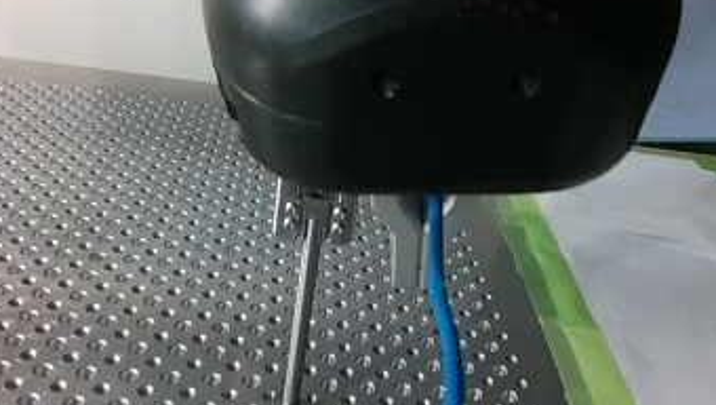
what is distance of the clip @ (312, 211) to the camera
A) 25.1 cm
B) 46.1 cm
A) 25.1 cm
Give me the direct distance from the thin post @ (300, 323) to the clip @ (312, 211).
A) 5.8 cm
B) 2.9 cm
A) 5.8 cm
How far is the thin post @ (300, 323) from me, looking through this camera?
A) 14.9 cm
B) 28.0 cm
C) 7.9 cm
D) 52.7 cm
B) 28.0 cm
